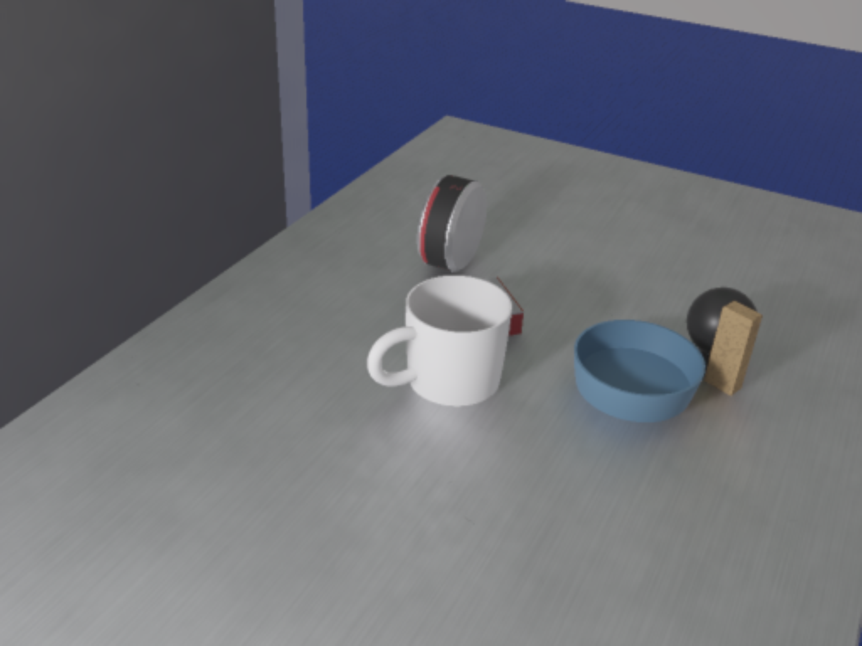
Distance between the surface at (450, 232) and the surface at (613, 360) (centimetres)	18.0
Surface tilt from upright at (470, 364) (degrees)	3
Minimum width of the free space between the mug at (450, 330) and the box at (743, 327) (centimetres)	16.0
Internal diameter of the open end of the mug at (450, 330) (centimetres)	7.6
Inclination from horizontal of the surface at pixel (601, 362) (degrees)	0
